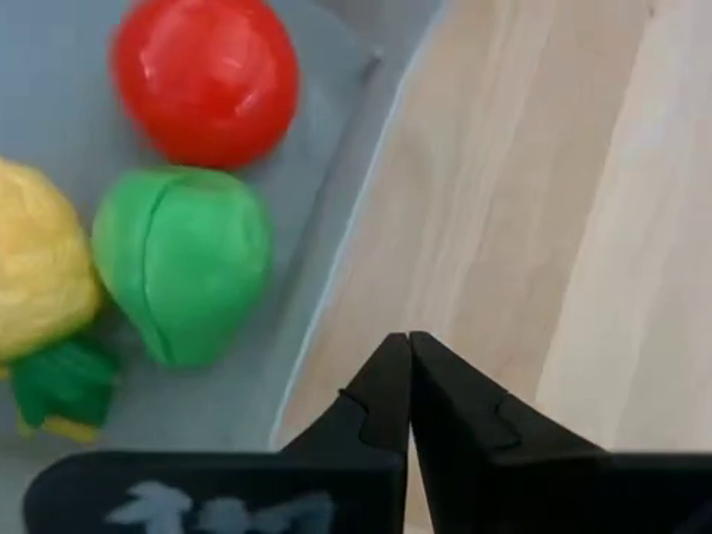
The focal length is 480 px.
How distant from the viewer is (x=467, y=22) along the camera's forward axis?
206 mm

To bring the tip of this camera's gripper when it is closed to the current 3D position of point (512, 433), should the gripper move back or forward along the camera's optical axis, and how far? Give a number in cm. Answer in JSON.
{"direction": "back", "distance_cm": 4.8}

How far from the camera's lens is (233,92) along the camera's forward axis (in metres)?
0.13

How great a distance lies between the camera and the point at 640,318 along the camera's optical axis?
0.22 meters

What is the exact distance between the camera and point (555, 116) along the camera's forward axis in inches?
8.49

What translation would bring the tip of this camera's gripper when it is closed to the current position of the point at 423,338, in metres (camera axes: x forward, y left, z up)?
(-0.010, -0.003, 0.004)

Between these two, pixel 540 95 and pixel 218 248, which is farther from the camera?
pixel 540 95

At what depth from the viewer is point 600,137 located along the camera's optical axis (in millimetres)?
222

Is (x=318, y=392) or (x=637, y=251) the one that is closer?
(x=318, y=392)

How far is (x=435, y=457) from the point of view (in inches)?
3.13

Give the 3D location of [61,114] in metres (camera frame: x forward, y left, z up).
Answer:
(0.158, 0.097, 0.050)

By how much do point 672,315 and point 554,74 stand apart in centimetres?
12.7

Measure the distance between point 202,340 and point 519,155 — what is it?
0.15 metres

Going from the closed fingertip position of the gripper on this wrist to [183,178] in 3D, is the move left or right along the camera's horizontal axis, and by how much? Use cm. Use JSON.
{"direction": "left", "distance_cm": 5.8}

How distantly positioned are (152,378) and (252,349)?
3.4cm

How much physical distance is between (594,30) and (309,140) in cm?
15.2

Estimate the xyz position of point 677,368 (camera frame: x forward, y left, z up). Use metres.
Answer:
(0.225, -0.153, -0.048)

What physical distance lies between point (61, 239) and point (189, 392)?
67mm

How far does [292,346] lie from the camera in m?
0.17

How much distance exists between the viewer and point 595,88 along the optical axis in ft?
0.73

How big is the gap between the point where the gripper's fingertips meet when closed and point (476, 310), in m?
0.10

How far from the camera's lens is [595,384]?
0.694 ft

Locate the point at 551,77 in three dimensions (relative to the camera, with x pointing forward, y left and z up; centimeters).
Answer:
(21.6, -8.8, 8.6)

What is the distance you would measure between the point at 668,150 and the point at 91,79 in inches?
10.00

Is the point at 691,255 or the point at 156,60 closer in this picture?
the point at 156,60

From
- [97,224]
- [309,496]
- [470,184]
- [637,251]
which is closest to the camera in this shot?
[309,496]

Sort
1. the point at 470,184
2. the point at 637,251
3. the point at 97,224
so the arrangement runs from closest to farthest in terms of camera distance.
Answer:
1. the point at 97,224
2. the point at 470,184
3. the point at 637,251
